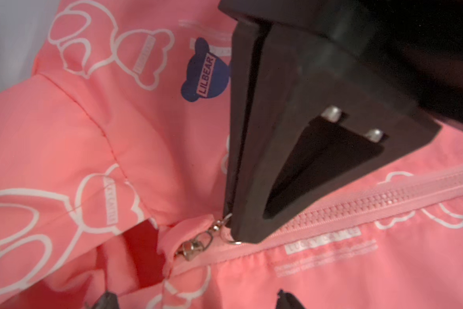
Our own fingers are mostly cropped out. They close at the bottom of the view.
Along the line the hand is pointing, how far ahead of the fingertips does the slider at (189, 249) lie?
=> It's 1.3 in.
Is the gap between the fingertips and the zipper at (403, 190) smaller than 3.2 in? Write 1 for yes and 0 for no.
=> 0
